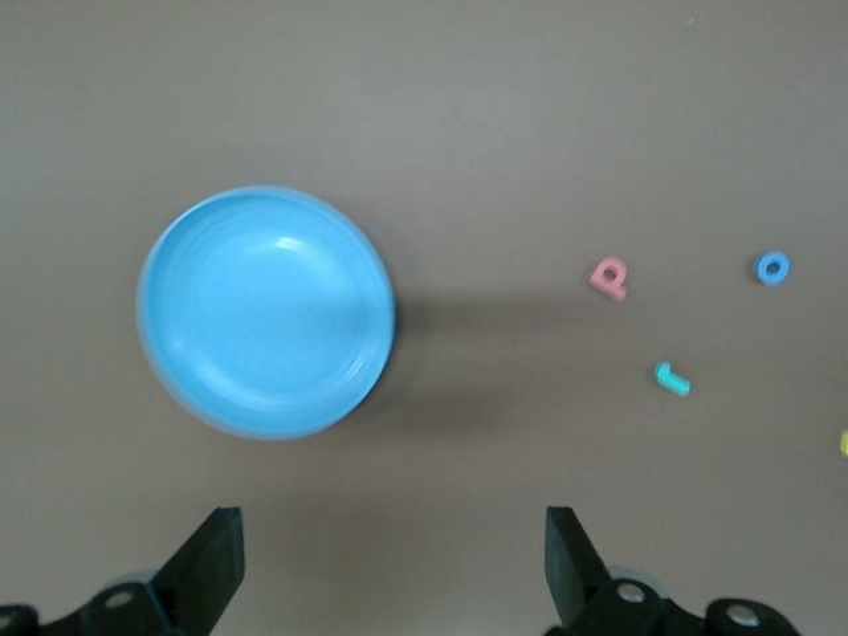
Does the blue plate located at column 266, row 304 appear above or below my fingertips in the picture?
above
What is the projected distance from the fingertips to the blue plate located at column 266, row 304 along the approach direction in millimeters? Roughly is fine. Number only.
259
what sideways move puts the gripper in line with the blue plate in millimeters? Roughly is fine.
left 121
